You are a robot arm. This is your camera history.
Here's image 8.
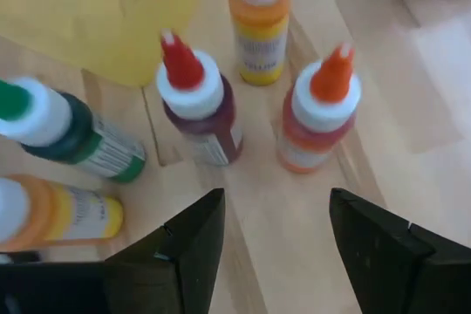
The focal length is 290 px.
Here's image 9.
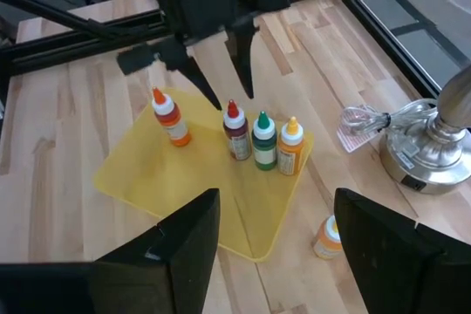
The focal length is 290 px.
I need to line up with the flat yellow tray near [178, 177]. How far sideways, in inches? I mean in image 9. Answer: 5.2 inches to the left
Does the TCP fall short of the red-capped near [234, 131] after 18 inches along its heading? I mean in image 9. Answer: no
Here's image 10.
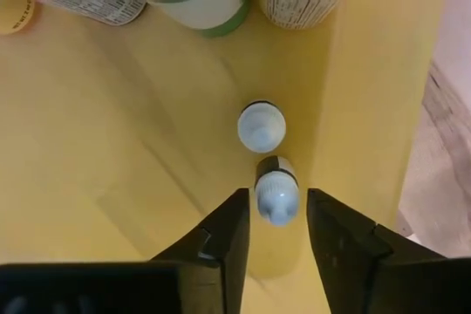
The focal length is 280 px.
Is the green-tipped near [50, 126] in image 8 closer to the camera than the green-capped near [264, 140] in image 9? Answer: yes
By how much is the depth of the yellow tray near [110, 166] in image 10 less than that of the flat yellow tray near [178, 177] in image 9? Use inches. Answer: 11.6 inches
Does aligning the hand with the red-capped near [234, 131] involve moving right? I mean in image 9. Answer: no
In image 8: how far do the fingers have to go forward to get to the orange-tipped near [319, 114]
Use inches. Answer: 0.7 inches
